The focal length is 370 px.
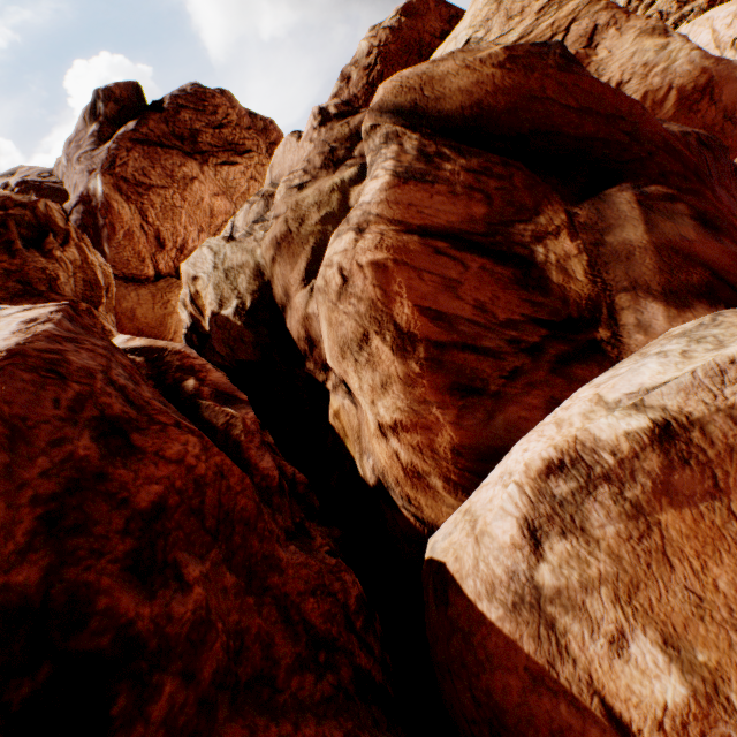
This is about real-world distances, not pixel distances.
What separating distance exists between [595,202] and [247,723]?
8706 mm

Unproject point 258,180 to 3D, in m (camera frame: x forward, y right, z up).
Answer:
(29.94, -8.93, 15.30)

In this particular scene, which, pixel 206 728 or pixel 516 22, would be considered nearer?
pixel 206 728

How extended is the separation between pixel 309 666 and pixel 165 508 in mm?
2098

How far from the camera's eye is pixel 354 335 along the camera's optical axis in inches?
232

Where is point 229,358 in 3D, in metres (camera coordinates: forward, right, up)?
(10.20, -3.84, 0.27)

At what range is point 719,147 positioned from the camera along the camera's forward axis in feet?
32.8

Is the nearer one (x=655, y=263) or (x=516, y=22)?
(x=655, y=263)

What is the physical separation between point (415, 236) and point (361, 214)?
104cm

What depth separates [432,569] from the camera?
3607 millimetres

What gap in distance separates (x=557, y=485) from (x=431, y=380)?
2534 mm

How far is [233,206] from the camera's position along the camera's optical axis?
29.4 meters

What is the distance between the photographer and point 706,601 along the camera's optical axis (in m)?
2.60

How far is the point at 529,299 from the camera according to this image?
632 cm

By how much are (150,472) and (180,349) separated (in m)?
3.92

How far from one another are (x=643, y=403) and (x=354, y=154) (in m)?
9.92

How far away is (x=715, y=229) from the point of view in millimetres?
6500

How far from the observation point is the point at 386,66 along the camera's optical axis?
4834 centimetres

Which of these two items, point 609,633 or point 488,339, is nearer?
point 609,633

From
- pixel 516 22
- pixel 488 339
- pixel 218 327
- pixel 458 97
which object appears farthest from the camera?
pixel 516 22

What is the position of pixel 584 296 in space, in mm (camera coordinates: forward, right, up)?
(6250, 3662, 1221)

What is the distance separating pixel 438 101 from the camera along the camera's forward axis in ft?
24.7

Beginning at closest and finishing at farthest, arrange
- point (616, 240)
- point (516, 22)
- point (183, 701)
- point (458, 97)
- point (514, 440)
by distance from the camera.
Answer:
point (183, 701)
point (514, 440)
point (616, 240)
point (458, 97)
point (516, 22)
